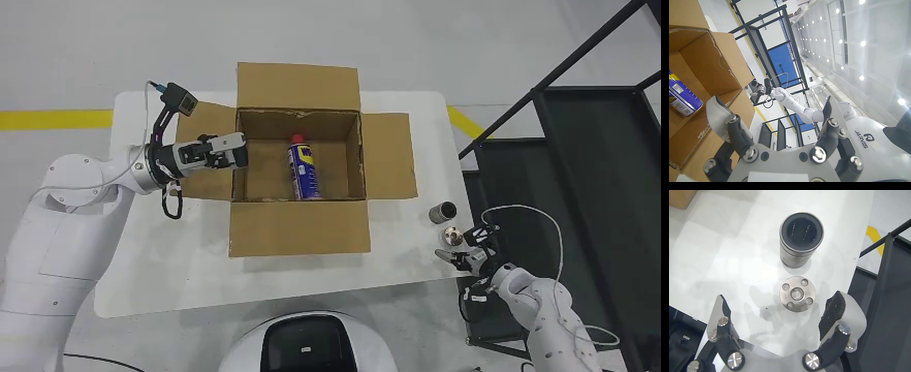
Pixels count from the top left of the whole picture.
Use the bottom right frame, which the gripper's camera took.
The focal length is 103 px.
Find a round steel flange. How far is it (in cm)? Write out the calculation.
Pixel: (797, 296)
Opposite edges: (779, 294), (815, 294)
Span in the image = 815 − 779 = 36 px
Physical span ≈ 6.0 cm
Depth = focal length × physical span ÷ span in the image = 103 × 6.0 ÷ 36 = 17.2 cm
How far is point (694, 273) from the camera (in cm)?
19.3
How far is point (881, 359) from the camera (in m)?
0.311
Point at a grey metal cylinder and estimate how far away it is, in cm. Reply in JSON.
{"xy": [800, 239], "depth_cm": 15.1}
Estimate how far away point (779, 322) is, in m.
0.184
